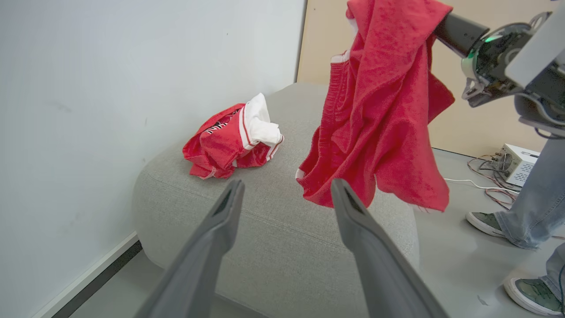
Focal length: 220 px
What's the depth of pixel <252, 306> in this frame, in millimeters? 412 mm.
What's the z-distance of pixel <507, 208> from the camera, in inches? 38.5 in.
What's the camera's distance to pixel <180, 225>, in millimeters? 381 mm.
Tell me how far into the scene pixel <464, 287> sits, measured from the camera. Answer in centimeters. 63.9 cm.
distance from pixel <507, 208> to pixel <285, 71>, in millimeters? 1373 mm.
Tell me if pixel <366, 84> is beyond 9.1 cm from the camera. Yes.
